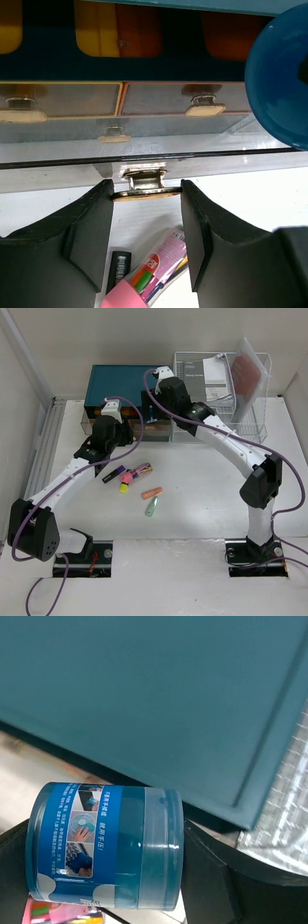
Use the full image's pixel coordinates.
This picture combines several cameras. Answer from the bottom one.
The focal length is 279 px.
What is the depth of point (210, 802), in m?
0.165
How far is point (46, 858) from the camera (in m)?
0.112
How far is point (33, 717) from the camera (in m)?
0.201
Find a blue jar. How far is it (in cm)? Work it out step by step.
Location: (100, 834)
Opposite edges: (27, 840), (182, 851)
Size in pixels = √((182 - 27)² + (851 - 840)²) = 155 px
Real size ≈ 6.4 cm
Distance from the camera = focal length × real size / size in pixels = 279 × 6.4 / 155 = 11.5 cm
